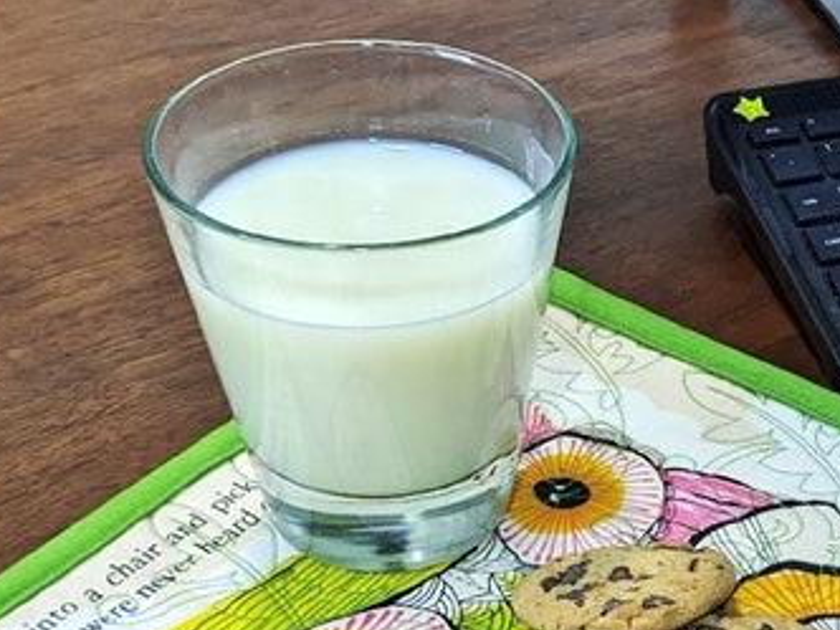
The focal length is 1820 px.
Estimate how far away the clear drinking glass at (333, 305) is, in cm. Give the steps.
Opposite edges: (360, 39), (360, 568)
Real size ≈ 15.3 cm
Size in pixels = 568 - 39 = 529 px
Depth = focal length * real size / size in pixels = 1820 * 15.3 / 529 = 52.6 cm
